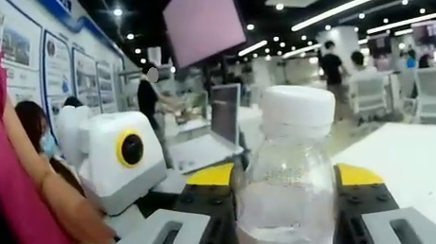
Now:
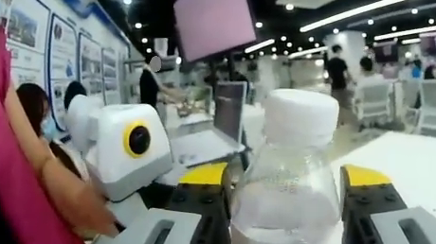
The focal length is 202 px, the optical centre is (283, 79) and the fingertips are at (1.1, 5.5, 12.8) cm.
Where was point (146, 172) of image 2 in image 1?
[141, 182]
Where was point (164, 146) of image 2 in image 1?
[157, 153]
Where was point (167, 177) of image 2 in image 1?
[164, 184]
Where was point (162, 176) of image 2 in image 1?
[159, 184]
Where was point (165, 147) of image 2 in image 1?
[158, 154]
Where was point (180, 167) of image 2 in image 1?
[177, 174]
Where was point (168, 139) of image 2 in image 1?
[162, 146]
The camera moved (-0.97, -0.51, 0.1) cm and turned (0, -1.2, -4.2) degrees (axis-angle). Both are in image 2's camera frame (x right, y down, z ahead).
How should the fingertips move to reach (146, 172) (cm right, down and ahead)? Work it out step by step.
Same point in image 1: (141, 182)
Lens distortion: too large to triangulate
Estimated depth ≈ 11.4 cm
Right of the camera ≈ -10.3 cm
Down from the camera ≈ 7.0 cm
From the fingertips = (right, down, depth) − fingertips = (-10.3, 7.0, 11.4) − (1.1, 5.5, 12.8) = (-11.4, 1.5, -1.4) cm
Between the fingers? no
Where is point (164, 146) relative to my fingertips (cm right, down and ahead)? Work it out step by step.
Same point in image 1: (157, 153)
Lens distortion: too large to triangulate
Estimated depth ≈ 13.6 cm
Right of the camera ≈ -9.6 cm
Down from the camera ≈ 5.4 cm
From the fingertips = (right, down, depth) − fingertips = (-9.6, 5.4, 13.6) − (1.1, 5.5, 12.8) = (-10.7, -0.1, 0.8) cm
Between the fingers? no
